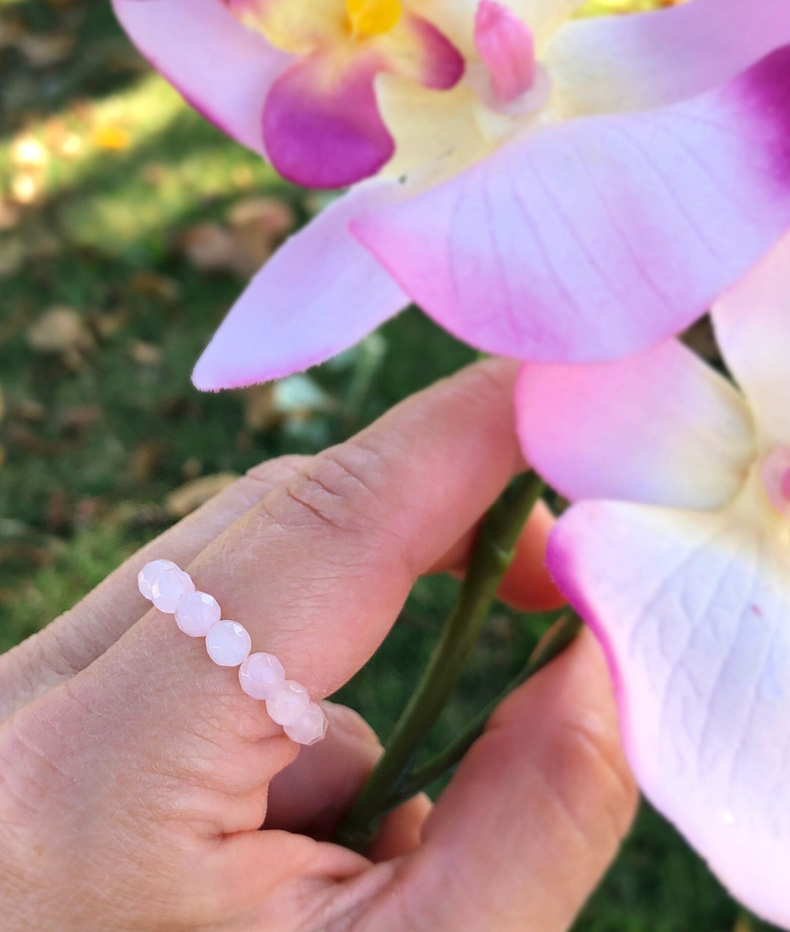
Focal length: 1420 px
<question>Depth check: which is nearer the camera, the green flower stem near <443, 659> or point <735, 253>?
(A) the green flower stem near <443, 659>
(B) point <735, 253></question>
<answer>B</answer>
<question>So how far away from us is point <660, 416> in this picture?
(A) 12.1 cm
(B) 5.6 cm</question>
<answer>A</answer>
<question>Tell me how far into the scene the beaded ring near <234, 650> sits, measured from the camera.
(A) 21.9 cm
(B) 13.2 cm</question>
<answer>B</answer>
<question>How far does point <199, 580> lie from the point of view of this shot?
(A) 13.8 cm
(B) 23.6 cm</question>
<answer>A</answer>
